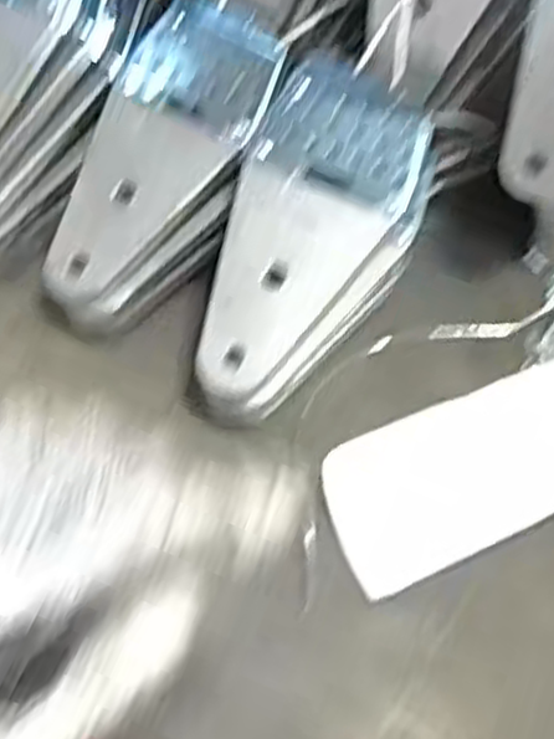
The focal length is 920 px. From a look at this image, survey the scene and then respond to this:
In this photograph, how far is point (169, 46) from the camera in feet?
1.33

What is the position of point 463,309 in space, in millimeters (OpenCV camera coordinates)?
(88, -28, 432)

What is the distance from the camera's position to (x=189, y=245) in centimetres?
40.6

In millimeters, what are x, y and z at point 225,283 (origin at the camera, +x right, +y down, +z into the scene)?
(-21, -35, 374)

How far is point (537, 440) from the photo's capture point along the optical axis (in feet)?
1.26

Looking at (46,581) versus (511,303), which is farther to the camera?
(511,303)

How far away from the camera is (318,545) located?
36.0 centimetres

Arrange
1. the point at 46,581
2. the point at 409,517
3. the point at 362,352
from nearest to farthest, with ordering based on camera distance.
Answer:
the point at 46,581 → the point at 409,517 → the point at 362,352

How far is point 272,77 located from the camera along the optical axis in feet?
1.27

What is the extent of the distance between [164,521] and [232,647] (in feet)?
0.51

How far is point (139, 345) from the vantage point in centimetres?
41.9

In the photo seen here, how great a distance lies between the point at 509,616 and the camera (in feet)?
1.16

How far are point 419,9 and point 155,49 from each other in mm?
119

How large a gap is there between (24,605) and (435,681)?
0.20 meters

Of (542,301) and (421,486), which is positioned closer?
(421,486)

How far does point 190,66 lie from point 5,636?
28.2 cm

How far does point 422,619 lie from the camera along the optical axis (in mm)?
354

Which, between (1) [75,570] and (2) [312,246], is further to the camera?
(2) [312,246]

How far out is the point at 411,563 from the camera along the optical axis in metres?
0.36

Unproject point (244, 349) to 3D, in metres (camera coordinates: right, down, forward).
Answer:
(-0.013, -0.008, 0.369)

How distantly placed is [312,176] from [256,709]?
0.20 metres

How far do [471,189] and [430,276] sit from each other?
0.186ft

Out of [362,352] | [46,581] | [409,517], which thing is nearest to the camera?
[46,581]
